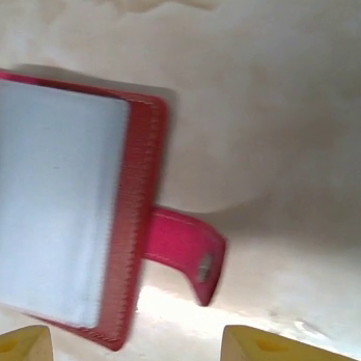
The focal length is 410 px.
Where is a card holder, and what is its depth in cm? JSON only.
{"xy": [136, 207], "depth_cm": 15.7}
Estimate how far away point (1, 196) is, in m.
0.181
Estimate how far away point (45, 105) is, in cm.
17.0
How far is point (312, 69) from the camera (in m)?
0.133
